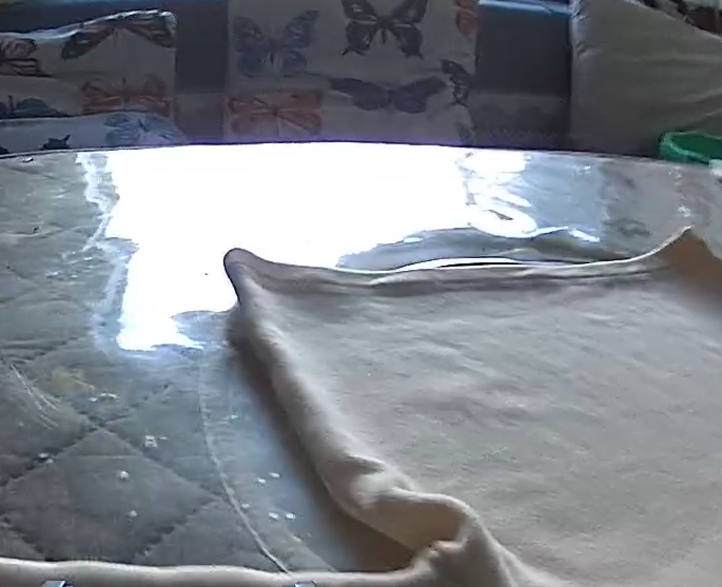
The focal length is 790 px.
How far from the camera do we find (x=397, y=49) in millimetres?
1816

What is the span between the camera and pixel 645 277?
41.3 cm

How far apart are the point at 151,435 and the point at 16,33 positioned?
1.660 meters

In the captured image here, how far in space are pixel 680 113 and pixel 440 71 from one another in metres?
0.657

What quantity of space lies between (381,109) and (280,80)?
0.238 meters

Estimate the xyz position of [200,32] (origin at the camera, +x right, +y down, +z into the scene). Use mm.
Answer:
(-352, -628, 1768)

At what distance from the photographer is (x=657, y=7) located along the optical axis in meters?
2.047

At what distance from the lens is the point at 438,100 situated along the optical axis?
1.853m

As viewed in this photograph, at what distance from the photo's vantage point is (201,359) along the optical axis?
0.300m

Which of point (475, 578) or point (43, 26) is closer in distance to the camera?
point (475, 578)

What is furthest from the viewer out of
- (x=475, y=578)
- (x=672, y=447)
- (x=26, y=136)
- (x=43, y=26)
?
(x=43, y=26)

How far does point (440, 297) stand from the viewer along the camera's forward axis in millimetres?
364

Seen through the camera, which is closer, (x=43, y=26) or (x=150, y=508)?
(x=150, y=508)

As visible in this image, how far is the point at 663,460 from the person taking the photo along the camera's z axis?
0.266m

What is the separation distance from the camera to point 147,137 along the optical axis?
1.618m

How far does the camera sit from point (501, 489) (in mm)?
242

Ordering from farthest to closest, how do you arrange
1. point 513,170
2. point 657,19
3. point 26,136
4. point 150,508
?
1. point 657,19
2. point 26,136
3. point 513,170
4. point 150,508

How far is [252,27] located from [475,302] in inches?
61.26

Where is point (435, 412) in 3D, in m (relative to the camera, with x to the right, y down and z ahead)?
(0.027, 0.042, 0.278)

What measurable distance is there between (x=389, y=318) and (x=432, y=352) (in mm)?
30

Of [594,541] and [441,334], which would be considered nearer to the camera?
[594,541]

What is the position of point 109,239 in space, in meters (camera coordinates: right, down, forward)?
(-0.134, -0.031, 0.406)

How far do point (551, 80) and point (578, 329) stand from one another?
5.959 feet
